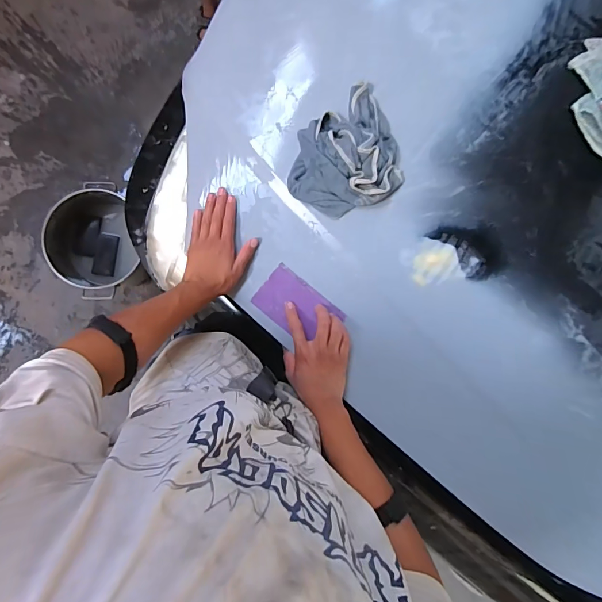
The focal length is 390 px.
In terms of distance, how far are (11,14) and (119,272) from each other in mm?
1092

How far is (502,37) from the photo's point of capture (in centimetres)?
66.6

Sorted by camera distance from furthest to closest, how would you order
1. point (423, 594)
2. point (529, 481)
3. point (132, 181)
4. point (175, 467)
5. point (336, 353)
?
point (132, 181) → point (529, 481) → point (336, 353) → point (423, 594) → point (175, 467)

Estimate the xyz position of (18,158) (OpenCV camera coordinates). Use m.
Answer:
(-1.072, -0.540, 1.367)

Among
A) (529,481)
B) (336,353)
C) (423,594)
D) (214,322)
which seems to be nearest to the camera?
(423,594)

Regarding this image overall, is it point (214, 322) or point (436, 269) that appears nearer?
point (436, 269)

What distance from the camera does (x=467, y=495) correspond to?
0.68m

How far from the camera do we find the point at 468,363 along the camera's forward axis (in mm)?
662

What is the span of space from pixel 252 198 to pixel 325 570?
51.5 cm

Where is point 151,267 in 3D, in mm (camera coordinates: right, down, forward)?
(-340, -79, 854)

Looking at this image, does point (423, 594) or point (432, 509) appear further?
point (432, 509)

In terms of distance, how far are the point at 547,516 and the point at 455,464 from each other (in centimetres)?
15.5

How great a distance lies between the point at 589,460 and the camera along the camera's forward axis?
2.193ft

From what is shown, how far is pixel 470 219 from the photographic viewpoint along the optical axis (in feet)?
2.12

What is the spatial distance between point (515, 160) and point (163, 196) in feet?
2.29

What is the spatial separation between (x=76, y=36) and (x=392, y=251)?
1.56 meters

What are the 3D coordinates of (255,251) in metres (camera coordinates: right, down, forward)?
(-0.079, -0.085, 0.646)

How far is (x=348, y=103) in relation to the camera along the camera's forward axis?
638 millimetres

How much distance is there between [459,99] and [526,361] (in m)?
0.44

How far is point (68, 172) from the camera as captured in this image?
1395 mm

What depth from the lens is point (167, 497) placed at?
0.24 m

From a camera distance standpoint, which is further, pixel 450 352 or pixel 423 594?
pixel 450 352

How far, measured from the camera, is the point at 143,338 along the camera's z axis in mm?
482
